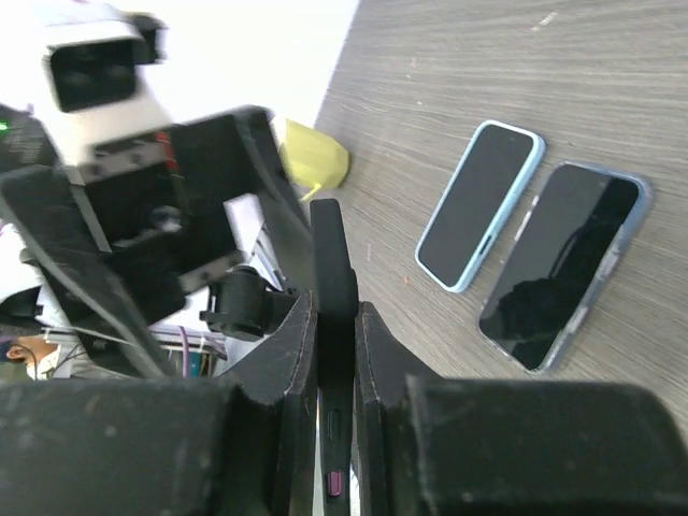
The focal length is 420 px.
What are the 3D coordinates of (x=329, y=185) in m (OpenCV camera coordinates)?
(-0.023, -0.104, 0.611)

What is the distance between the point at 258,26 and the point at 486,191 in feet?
1.80

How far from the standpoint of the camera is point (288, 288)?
0.70 metres

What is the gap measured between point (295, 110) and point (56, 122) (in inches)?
24.49

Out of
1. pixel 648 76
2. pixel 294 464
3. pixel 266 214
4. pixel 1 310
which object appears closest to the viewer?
pixel 294 464

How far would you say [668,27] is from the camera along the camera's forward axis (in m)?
0.28

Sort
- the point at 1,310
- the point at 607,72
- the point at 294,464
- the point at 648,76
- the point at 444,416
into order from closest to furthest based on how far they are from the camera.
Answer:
the point at 444,416 → the point at 294,464 → the point at 648,76 → the point at 607,72 → the point at 1,310

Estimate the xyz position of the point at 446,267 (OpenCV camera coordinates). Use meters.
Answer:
(0.093, 0.009, 0.387)

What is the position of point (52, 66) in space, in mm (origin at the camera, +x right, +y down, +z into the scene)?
(-130, -85, 185)

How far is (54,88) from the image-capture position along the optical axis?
19.4 centimetres

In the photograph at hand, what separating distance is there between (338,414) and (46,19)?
204 mm

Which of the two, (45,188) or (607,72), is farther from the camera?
(607,72)

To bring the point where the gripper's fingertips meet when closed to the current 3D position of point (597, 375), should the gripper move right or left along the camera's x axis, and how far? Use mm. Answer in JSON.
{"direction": "right", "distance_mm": 165}

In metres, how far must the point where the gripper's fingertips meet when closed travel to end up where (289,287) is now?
0.55

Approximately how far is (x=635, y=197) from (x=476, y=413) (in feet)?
0.94

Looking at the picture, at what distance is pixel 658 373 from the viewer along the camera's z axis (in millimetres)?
241

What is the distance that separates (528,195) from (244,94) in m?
0.57

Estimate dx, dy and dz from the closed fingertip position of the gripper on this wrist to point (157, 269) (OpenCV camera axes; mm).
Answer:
(-103, -11, 86)

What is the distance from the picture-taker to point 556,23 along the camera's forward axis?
35.1 centimetres

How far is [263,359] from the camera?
8.8 cm

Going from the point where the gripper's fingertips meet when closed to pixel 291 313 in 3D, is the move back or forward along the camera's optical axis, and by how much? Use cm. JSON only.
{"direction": "back", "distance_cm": 2.6}

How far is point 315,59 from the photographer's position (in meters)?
0.76

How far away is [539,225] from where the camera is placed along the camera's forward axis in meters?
0.32

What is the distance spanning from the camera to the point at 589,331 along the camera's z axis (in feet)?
0.91

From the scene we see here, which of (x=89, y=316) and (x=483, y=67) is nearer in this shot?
(x=89, y=316)
